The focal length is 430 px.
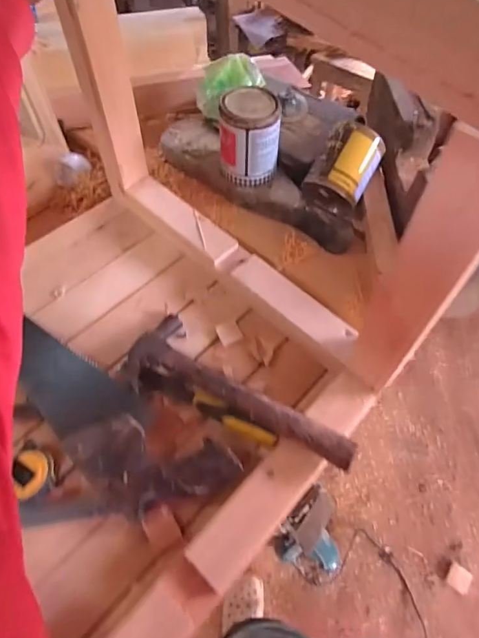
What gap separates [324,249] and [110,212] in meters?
0.390

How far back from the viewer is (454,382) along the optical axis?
1.641 m

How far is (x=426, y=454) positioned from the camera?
1.487 meters

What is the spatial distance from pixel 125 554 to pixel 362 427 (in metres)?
1.139

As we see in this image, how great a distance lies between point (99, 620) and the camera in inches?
19.66

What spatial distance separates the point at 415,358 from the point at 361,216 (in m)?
1.047

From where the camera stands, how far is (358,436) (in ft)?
4.971

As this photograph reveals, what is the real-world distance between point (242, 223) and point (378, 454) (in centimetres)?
105.7

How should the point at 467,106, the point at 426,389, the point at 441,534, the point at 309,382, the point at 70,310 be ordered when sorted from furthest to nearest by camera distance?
the point at 426,389, the point at 441,534, the point at 70,310, the point at 309,382, the point at 467,106

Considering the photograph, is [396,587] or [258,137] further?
[396,587]

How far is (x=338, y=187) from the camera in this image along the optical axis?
2.398ft

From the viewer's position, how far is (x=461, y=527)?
137.0 centimetres

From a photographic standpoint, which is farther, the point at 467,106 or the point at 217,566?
the point at 217,566

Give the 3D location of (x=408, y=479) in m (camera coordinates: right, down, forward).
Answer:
(0.575, 0.540, 1.450)

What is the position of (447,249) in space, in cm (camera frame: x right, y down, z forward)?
(17.3, -5.8, 34.6)

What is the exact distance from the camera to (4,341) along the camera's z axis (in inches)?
10.60

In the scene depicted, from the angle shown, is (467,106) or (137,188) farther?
(137,188)

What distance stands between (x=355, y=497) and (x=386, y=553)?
174 millimetres

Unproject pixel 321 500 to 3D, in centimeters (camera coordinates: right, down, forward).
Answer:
(25.7, 55.8, 135.1)

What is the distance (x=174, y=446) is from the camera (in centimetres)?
58.5

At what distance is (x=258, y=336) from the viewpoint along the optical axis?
660 mm

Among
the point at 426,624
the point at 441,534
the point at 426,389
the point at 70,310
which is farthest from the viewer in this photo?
the point at 426,389

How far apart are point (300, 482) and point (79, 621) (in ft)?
0.923
